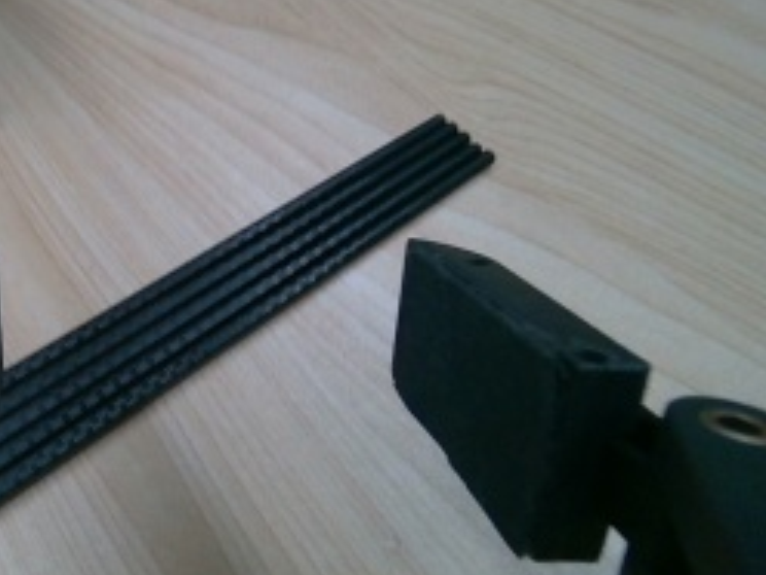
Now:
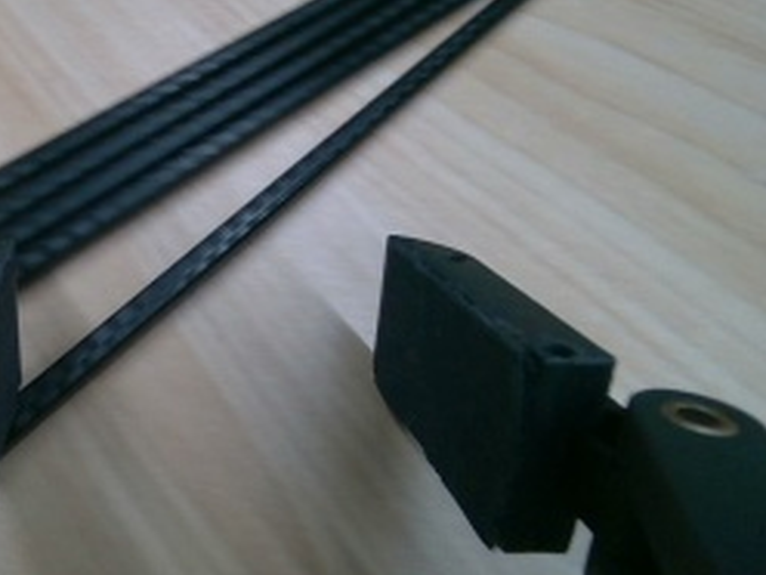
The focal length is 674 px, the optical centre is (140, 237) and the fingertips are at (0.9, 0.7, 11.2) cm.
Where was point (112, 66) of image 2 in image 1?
[136, 259]
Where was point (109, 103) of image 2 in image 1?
[136, 288]
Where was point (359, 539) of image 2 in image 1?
out of view
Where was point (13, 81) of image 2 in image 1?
[64, 271]
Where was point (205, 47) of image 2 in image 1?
[207, 243]
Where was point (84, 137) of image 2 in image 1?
[114, 318]
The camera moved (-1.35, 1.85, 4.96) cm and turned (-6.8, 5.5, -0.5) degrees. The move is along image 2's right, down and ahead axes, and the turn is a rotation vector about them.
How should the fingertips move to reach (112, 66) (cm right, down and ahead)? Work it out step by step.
Same point in image 1: (136, 259)
Lens distortion: small
Corrected for the turn = (136, 259) rotated by (6.8, -5.5, 0.5) degrees = (71, 178)
Parallax in y = 178 − 66 = 112 px
Pixels from centre = 178 − 237 = -59 px
Depth = (focal length × move down − pixels from centre × move ahead) / parallax = (674 × 1.85 − (-59) × 4.96) / 112 = (1246.9 − (-292.64)) / 112 = 1539.54 / 112 = 13.7 cm
Right of the camera = (x − centre x) × depth / focal length = (112 − 140) × 13.7 / 674 = -0.6 cm
Down from the camera = (y − centre y) × depth / focal length = (66 − 237) × 13.7 / 674 = -3.5 cm
From the fingertips = (right, down, depth) − fingertips = (-0.6, -3.5, 13.7) − (0.9, 0.7, 11.2) = (-1.5, -4.2, 2.5) cm
Would closing now pinch that exact spot? no
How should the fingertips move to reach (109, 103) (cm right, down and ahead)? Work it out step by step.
Same point in image 1: (136, 288)
Lens distortion: small
Corrected for the turn = (136, 288) rotated by (6.8, -5.5, 0.5) degrees = (71, 208)
Parallax in y = 208 − 103 = 105 px
Pixels from centre = 208 − 237 = -29 px
Depth = (focal length × move down − pixels from centre × move ahead) / parallax = (674 × 1.85 − (-29) × 4.96) / 105 = (1246.9 − (-143.84)) / 105 = 1390.74 / 105 = 13.2 cm
Right of the camera = (x − centre x) × depth / focal length = (109 − 140) × 13.2 / 674 = -0.6 cm
Down from the camera = (y − centre y) × depth / focal length = (103 − 237) × 13.2 / 674 = -2.6 cm
From the fingertips = (right, down, depth) − fingertips = (-0.6, -2.6, 13.2) − (0.9, 0.7, 11.2) = (-1.5, -3.3, 2.0) cm
Would closing now pinch that exact spot? no
